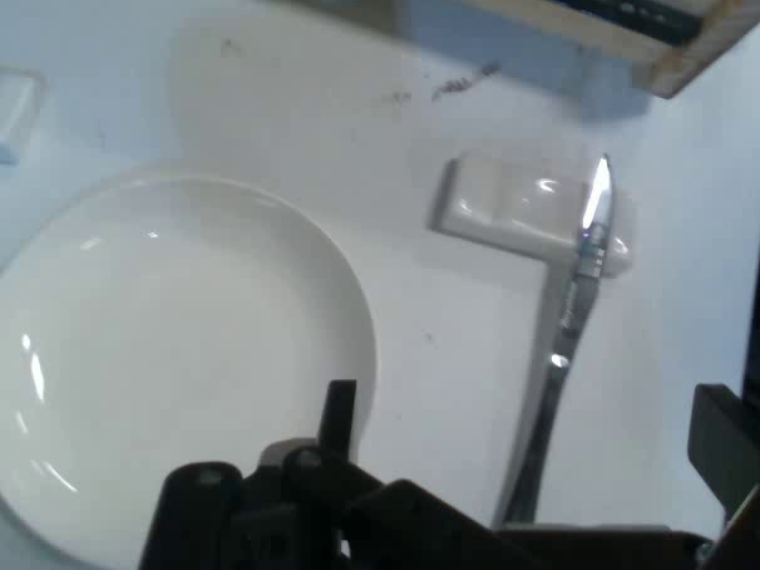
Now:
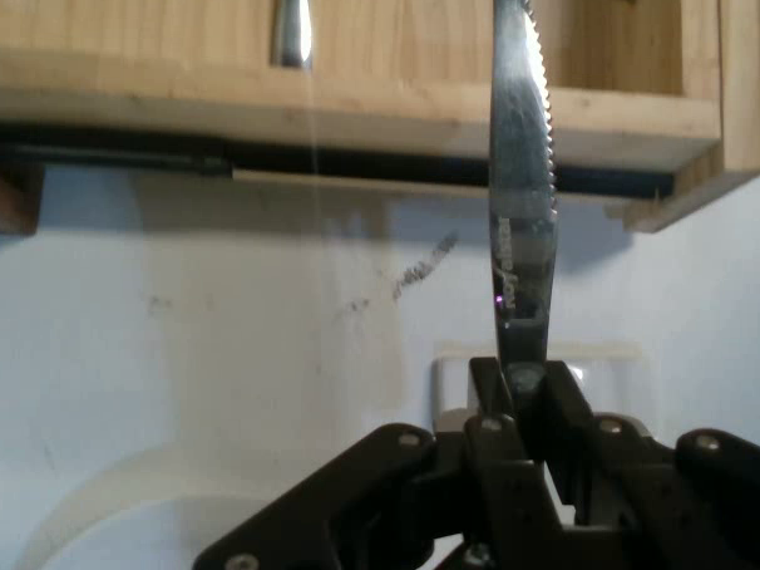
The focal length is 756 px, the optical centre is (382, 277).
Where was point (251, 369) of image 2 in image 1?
[295, 121]
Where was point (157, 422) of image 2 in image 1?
[203, 140]
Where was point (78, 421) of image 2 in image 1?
[135, 119]
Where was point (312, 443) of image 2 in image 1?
[332, 196]
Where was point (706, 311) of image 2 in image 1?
[696, 185]
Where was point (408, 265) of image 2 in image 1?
[451, 77]
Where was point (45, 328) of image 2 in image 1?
[127, 36]
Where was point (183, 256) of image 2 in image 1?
[261, 14]
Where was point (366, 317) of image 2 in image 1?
[405, 108]
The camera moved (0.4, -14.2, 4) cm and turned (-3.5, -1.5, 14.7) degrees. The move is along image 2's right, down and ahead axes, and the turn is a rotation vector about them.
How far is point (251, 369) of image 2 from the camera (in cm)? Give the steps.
In image 1: (295, 121)
Lens distortion: small
Corrected for the turn = (295, 121) rotated by (3.5, 1.5, -14.7) degrees = (271, 98)
Disparity in y = 98 − 369 = -271 px
Pixels from centre = 98 − 277 = -179 px
Depth = (focal length × move down − pixels from centre × move ahead) / disparity = (756 × (-14.2) − (-179) × 4) / (-271) = (-10735.2 − (-716)) / (-271) = -10019.2 / (-271) = 37.0 cm
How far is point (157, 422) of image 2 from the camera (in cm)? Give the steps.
In image 1: (203, 140)
Lens distortion: small
Corrected for the turn = (203, 140) rotated by (3.5, 1.5, -14.7) degrees = (187, 141)
Disparity in y = 141 − 422 = -281 px
Pixels from centre = 141 − 277 = -136 px
Depth = (focal length × move down − pixels from centre × move ahead) / disparity = (756 × (-14.2) − (-136) × 4) / (-281) = (-10735.2 − (-544)) / (-281) = -10191.2 / (-281) = 36.3 cm
